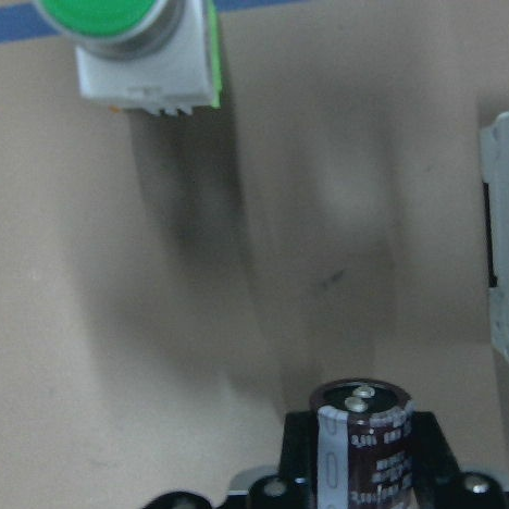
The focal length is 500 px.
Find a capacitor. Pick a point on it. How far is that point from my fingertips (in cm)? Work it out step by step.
Where the fingertips would meet: pixel (358, 443), depth ~ 16.0 cm
Capacitor: pixel (363, 423), depth ~ 13.5 cm
Ahead = object depth - fingertip depth = 13.5 - 16.0 = -2.5 cm
Right of the fingertips ~ 0.0 cm
Down from the fingertips ~ -1.5 cm
Distance = sqrt(ahead**2 + right**2 + down**2) = sqrt((-2.5)**2 + 0.0**2 + (-1.5)**2) = 2.9 cm
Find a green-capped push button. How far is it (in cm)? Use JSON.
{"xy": [100, 19], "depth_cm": 9.4}
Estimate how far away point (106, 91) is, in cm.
12.0
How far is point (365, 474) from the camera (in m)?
0.136
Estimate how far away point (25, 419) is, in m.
0.167
